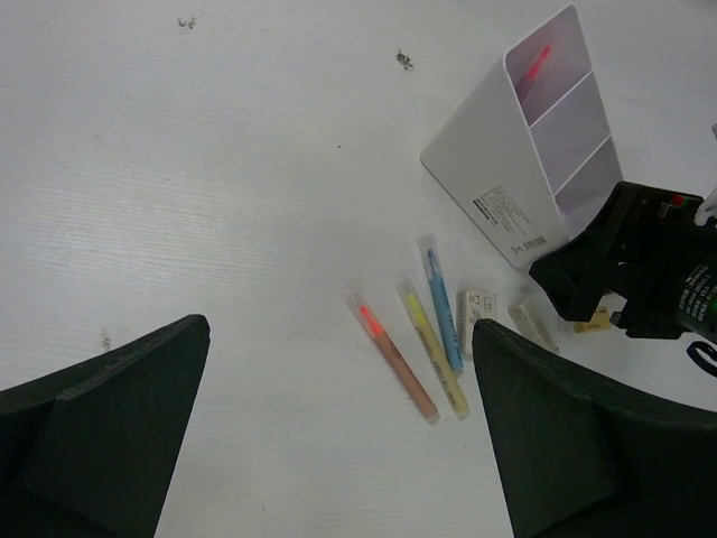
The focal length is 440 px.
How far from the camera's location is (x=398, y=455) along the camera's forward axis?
329 mm

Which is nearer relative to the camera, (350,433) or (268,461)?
(268,461)

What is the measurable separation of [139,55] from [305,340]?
26.2cm

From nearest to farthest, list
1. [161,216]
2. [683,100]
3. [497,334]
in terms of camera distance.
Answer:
[497,334] → [161,216] → [683,100]

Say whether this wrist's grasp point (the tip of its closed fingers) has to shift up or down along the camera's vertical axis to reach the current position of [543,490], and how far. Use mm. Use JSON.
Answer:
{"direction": "down", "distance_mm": 29}

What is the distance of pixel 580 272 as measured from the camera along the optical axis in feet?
1.016

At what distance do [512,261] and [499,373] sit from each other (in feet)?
0.974

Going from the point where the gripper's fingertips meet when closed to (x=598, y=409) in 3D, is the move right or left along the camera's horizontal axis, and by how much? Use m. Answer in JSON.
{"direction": "right", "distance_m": 0.047}

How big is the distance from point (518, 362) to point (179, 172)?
30.1cm

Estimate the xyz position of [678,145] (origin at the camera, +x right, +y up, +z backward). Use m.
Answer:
(0.387, 0.155, -0.516)

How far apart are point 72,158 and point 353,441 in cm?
28.9

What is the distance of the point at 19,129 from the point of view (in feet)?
1.006

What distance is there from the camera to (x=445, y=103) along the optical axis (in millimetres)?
426

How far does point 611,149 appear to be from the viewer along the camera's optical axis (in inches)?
14.43

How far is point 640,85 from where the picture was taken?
1.716 ft

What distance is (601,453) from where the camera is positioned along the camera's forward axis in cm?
7.2

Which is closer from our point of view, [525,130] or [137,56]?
[525,130]

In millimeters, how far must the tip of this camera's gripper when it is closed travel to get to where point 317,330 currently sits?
187

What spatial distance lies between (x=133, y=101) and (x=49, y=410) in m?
0.328

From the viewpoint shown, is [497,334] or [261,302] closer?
[497,334]

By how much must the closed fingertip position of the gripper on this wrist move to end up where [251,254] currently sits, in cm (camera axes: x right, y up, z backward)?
(-7.2, 3.3, -18.3)

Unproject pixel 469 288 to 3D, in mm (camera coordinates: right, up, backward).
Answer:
(101, -11, -381)

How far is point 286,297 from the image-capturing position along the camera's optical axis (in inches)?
13.09

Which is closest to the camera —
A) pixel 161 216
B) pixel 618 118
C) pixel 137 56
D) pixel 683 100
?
pixel 161 216

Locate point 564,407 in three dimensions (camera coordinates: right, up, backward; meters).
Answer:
(0.041, -0.026, -0.084)

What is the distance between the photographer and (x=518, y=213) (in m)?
0.354

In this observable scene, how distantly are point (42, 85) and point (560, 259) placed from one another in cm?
40.9
